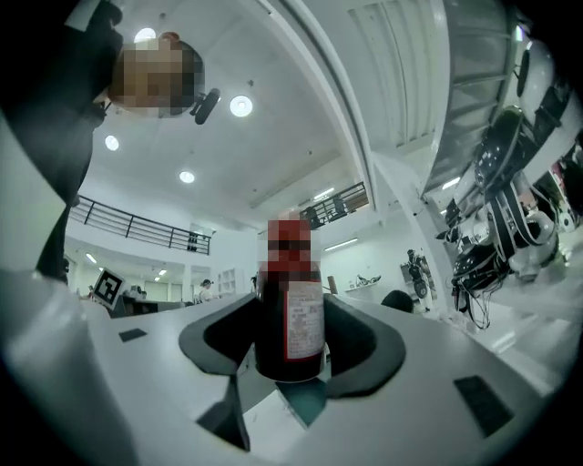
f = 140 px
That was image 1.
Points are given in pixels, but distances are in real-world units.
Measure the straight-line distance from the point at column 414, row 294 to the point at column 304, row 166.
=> They're about 5.99 m apart.
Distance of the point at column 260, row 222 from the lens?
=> I'd estimate 8.26 m.
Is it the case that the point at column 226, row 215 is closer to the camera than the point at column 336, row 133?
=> no
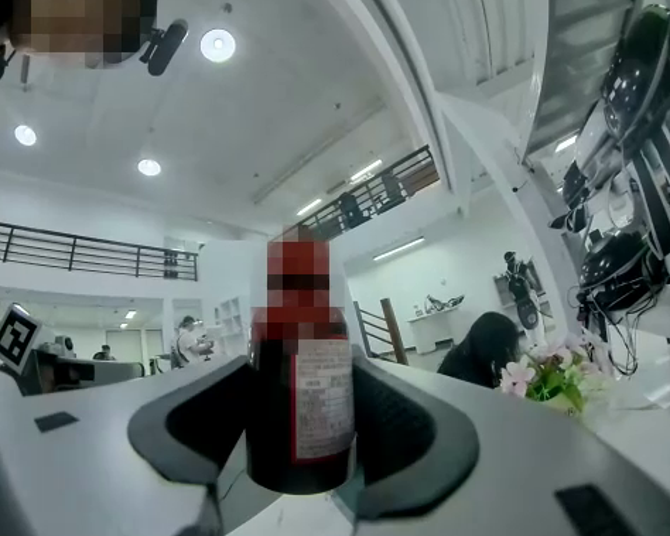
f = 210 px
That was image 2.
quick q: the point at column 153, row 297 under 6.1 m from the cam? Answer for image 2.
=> yes
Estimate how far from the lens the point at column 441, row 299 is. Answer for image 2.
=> Roughly 4.35 m.
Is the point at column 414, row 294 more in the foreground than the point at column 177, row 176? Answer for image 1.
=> yes
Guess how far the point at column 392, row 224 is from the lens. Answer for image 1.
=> It's about 4.05 m away.
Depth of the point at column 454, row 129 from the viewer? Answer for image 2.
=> Close to 1.62 m.
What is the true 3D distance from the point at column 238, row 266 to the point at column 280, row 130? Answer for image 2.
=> Roughly 3.43 m.
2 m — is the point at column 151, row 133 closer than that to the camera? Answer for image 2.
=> no
